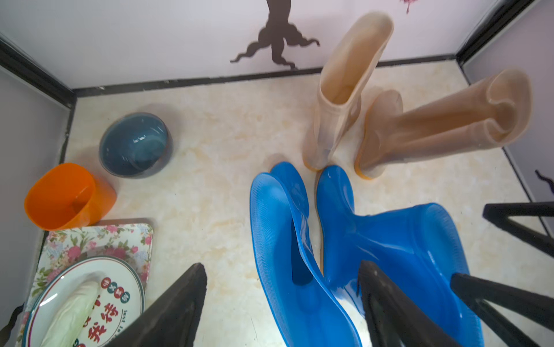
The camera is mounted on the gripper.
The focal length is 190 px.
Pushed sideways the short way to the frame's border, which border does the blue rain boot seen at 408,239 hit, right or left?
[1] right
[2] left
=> [1] right
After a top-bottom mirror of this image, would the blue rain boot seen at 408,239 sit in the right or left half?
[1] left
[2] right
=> [2] right
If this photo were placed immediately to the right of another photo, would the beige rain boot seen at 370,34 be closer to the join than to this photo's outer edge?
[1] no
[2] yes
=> [1] no
